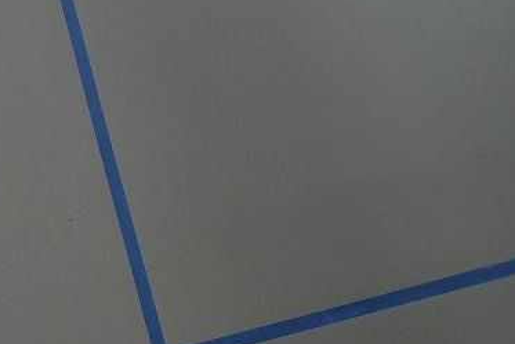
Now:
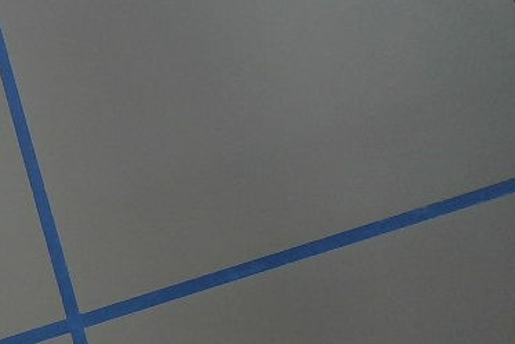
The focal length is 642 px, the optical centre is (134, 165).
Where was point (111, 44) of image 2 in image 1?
[201, 69]
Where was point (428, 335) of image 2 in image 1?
out of view
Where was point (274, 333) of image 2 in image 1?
out of view
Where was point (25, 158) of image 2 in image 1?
[111, 186]
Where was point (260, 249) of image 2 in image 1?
[357, 291]
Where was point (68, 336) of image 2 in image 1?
out of view
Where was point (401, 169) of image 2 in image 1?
[511, 211]
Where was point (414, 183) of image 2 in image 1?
out of view
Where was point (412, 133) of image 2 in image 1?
out of view
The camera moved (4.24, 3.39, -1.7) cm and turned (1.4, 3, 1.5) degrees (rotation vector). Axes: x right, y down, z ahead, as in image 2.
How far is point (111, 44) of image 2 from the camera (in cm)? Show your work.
Match in image 1: (201, 69)
Lens distortion: small
Corrected for the turn = (201, 69) rotated by (-1.4, -3, -1.5) degrees = (165, 84)
Disparity in x = 165 - 111 = 54 px
Pixels from centre = 165 - 134 = 31 px
Depth = (focal length * move right - pixels from centre * move ahead) / disparity = (642 * 4.24 - 31 * (-1.7)) / 54 = (2722.08 - (-52.7)) / 54 = 2774.78 / 54 = 51.4 cm
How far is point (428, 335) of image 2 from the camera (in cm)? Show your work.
Match in image 1: out of view, so can't triangulate
Depth by eye: about 45.0 cm
